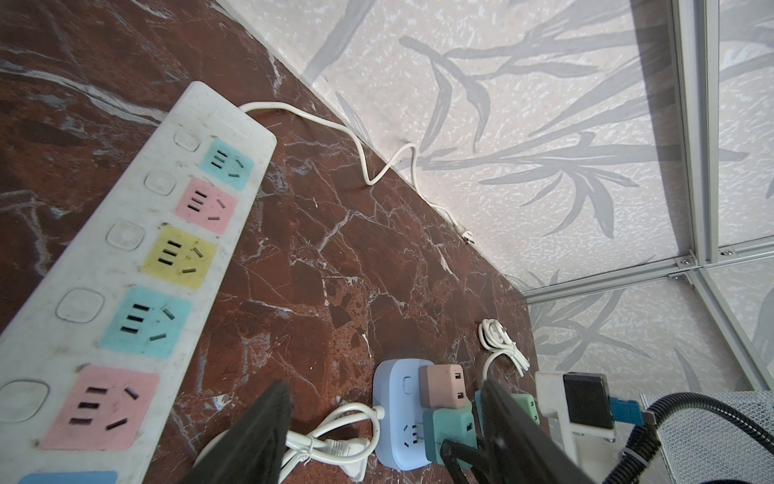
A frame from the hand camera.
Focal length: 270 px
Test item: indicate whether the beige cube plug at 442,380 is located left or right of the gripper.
I'd say right.
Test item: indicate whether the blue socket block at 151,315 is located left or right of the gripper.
I'd say left.
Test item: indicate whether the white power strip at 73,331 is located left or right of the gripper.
I'd say left.
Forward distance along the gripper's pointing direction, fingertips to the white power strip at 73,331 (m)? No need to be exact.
About 0.05 m along the axis.
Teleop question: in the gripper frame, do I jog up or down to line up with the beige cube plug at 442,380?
Shift down.
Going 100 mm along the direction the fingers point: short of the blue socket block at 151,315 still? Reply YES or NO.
NO
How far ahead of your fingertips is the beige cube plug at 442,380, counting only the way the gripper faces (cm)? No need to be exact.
About 14 cm.
